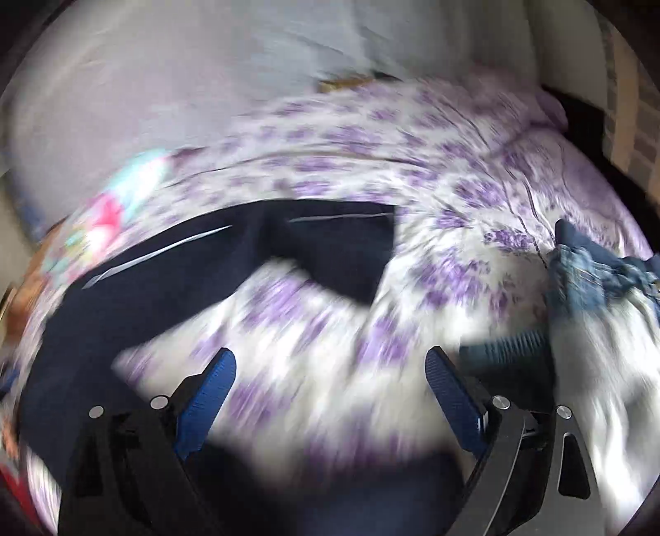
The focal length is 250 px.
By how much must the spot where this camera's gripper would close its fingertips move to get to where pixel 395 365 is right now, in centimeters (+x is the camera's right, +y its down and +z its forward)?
(4.6, 2.7, 4.4)

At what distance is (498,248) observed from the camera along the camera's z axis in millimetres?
214

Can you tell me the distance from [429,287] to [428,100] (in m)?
0.384

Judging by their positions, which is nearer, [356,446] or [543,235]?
[356,446]

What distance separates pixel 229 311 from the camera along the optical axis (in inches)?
9.20

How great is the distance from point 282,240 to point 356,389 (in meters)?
0.179

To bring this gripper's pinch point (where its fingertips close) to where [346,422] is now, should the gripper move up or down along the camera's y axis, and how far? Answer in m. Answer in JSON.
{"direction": "down", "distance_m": 0.062}

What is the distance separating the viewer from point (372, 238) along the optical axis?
0.260m

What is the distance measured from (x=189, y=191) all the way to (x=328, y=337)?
1.577 feet

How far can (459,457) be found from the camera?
118 mm

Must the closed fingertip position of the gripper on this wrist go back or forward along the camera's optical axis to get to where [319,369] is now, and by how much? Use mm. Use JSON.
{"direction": "forward", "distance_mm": 54}

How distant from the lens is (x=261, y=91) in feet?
1.386

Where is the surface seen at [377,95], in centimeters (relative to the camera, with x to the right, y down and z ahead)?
(8.7, -34.5, 38.1)

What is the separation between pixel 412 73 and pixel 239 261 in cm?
49.0

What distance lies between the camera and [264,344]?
0.206 meters

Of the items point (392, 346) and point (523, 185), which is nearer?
point (392, 346)

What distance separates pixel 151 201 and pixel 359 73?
1.929 ft

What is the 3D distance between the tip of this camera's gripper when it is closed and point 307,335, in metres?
0.079

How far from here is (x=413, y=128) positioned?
34.9cm

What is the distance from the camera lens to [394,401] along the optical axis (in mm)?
155

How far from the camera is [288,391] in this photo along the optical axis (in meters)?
0.176

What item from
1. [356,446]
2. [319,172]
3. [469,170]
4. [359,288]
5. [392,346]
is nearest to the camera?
[356,446]

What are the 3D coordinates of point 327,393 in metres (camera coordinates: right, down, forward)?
(-0.003, 0.084, 0.169)

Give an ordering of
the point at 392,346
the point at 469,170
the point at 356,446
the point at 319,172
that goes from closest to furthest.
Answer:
the point at 356,446 < the point at 392,346 < the point at 469,170 < the point at 319,172

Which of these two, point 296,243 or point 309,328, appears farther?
point 296,243

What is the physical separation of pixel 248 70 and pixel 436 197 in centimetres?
47.3

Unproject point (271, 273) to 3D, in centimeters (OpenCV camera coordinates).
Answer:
(-6.1, -0.5, 25.4)
